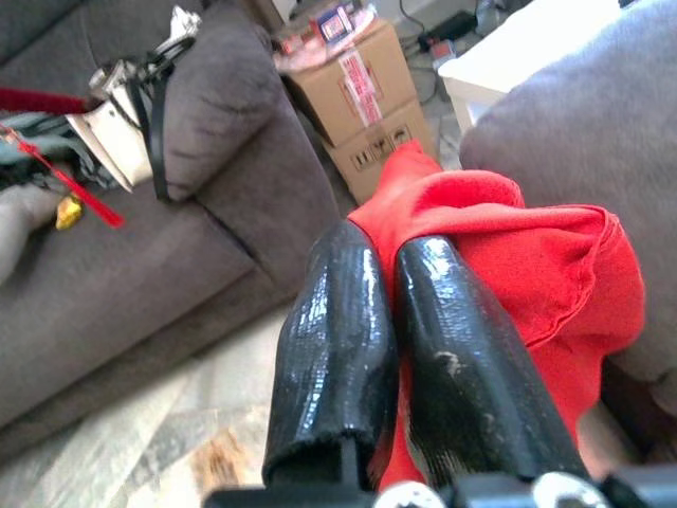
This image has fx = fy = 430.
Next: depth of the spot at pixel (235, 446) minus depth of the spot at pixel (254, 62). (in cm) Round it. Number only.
21
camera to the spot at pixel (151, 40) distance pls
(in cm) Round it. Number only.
96
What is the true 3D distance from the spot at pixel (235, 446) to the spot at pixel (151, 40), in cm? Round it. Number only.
90
